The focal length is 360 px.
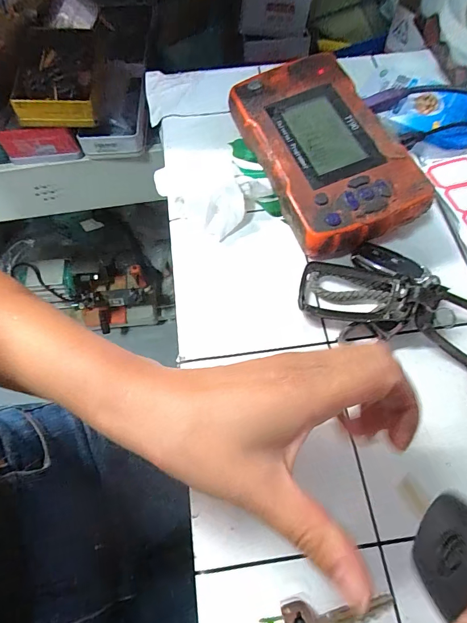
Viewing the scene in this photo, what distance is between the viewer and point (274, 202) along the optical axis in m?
0.304

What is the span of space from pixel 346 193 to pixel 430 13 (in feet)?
0.895

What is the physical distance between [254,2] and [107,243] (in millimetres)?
631

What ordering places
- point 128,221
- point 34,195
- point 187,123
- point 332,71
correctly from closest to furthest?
point 332,71 < point 187,123 < point 34,195 < point 128,221

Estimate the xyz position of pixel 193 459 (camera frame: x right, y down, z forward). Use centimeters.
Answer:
(-1.6, 6.0, 14.6)

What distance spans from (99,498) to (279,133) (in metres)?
0.351

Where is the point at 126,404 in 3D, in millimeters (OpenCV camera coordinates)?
(-49, 42, 164)

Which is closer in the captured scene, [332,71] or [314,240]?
[314,240]

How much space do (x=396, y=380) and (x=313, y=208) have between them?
0.150m

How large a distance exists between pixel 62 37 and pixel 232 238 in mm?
468

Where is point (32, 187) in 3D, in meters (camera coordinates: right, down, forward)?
(-0.301, -0.185, 0.539)

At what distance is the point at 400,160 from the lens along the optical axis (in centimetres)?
26.2

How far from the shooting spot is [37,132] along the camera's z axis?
46.8 cm

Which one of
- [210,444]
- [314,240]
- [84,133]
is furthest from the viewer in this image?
[84,133]

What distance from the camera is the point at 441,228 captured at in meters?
0.292

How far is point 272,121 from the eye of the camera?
28.8cm

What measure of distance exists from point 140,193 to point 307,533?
0.532 m

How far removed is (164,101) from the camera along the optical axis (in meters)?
0.356

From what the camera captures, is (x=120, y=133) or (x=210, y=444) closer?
(x=210, y=444)

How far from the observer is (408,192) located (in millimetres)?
251

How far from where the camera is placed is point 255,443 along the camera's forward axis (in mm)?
144

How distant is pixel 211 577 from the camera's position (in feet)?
0.647

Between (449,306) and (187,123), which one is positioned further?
(187,123)
